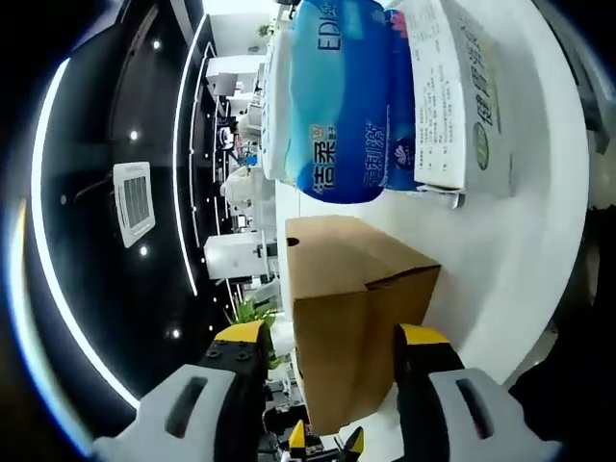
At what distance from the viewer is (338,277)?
0.12 metres

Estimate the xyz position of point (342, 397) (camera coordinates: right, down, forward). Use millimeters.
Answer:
(20, 165, 158)

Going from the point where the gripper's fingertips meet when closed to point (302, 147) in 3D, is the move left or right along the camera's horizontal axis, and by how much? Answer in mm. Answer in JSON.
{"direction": "left", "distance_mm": 20}

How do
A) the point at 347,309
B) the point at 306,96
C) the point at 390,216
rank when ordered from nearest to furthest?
the point at 306,96, the point at 347,309, the point at 390,216

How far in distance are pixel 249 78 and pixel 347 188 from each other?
4.00 meters

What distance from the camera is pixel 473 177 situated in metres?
0.06

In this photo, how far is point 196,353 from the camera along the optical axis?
3.29 metres

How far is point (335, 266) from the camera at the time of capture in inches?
5.52

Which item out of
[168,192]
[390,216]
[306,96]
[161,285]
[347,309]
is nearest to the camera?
[306,96]

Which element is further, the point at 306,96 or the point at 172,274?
the point at 172,274

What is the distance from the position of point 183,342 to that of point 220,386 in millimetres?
4460

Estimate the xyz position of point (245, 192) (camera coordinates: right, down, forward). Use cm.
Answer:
(-100.2, -55.7, 249.4)

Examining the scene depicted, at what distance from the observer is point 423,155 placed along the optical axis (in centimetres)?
7.5

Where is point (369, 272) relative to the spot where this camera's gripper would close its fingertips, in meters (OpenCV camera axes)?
(0.019, -0.031, 0.003)

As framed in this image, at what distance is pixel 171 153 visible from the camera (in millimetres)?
3000

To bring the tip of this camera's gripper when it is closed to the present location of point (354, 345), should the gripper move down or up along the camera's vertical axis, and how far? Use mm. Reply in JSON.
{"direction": "down", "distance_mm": 23}

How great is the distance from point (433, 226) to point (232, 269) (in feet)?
19.38

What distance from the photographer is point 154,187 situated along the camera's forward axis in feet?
8.43

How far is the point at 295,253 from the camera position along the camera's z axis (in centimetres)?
15.9

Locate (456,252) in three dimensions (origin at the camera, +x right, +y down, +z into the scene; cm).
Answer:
(9.8, 1.3, 12.6)

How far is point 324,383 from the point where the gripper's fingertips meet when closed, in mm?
71

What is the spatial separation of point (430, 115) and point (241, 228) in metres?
6.29

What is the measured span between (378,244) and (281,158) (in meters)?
0.12

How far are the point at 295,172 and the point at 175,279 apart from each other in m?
4.30

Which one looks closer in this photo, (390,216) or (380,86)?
(380,86)

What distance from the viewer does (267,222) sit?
143.6 centimetres

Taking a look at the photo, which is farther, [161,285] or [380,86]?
[161,285]
